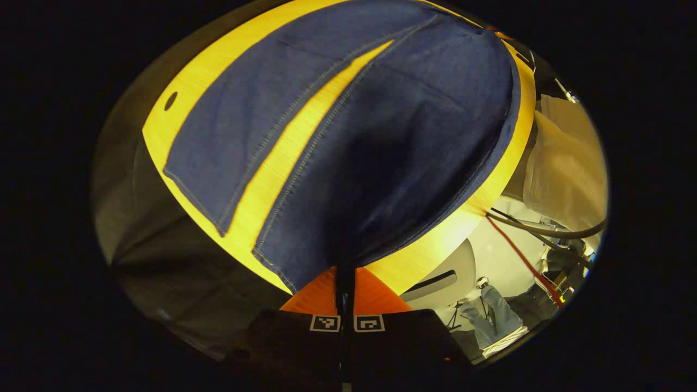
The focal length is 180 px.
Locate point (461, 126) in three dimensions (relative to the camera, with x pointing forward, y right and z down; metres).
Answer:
(0.126, 0.107, -0.077)

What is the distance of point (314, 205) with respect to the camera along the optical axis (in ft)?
0.569

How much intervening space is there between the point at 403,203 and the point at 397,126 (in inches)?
3.21

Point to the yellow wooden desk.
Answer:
[201, 82]

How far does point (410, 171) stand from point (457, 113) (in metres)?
0.085

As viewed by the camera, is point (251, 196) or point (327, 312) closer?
point (327, 312)

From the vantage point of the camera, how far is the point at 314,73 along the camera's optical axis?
0.136 meters

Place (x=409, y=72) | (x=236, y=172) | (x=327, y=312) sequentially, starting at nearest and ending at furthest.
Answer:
(x=327, y=312) → (x=409, y=72) → (x=236, y=172)

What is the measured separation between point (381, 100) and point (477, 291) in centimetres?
176.3

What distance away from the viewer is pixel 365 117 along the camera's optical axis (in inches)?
5.76

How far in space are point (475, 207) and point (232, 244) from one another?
13.11 inches

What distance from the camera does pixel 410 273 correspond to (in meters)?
0.191

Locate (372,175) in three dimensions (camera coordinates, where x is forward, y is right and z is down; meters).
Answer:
(0.156, 0.022, -0.024)

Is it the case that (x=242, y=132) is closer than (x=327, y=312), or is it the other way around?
(x=327, y=312)

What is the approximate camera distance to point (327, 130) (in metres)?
0.155

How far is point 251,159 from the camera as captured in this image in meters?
0.170

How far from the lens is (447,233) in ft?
0.563

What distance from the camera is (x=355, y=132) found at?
0.494ft
